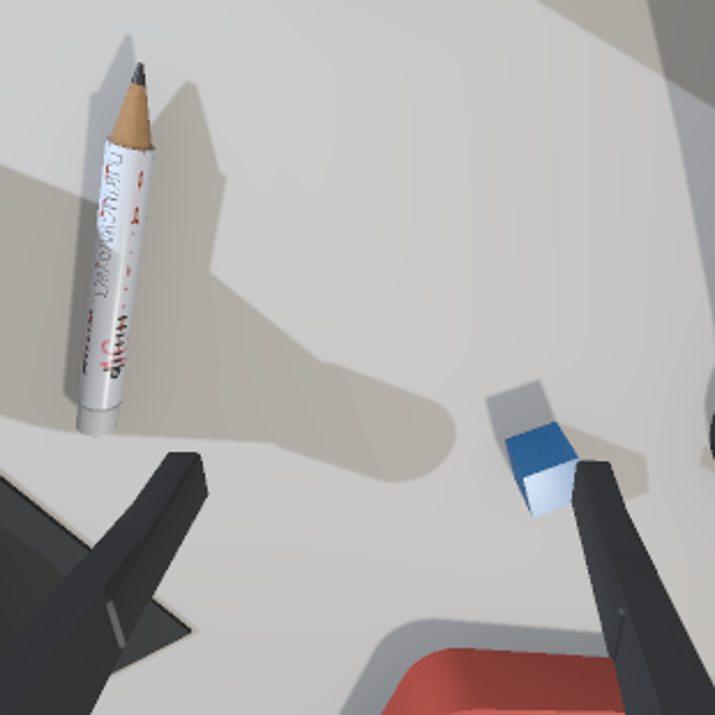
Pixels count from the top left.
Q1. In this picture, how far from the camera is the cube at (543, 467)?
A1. approximately 20.9 cm

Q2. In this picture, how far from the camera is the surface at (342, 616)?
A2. approximately 26.9 cm

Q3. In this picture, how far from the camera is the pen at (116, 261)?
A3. approximately 16.6 cm

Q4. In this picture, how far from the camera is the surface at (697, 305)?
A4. approximately 20.3 cm

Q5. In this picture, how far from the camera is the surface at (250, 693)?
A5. approximately 28.7 cm

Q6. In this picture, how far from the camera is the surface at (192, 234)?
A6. approximately 17.4 cm

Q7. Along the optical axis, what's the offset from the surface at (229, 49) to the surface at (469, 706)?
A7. approximately 11.8 cm

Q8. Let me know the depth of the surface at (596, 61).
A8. approximately 15.5 cm

